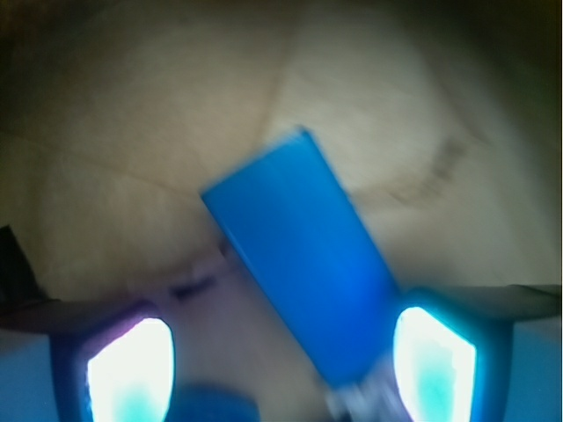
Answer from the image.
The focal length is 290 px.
Is distance camera to the blue block at (x=303, y=255) smaller than 10 cm? (Y/N) -> Y
Need depth of pixel (x=30, y=136) from the camera. Give it in centimetres. Number only. -> 8.6
What depth does the camera see pixel (x=199, y=196) at (centimetres)? Number only. -> 8.8
What is the depth value of pixel (x=530, y=221) (centimetres)? Number only. -> 8.9
What distance separates pixel (x=530, y=221) from the blue block at (x=303, y=255) (centimetres)? Number only. -> 8.2
Depth estimate for pixel (x=367, y=221), please. Give it in centimetres. Number only. -> 9.0
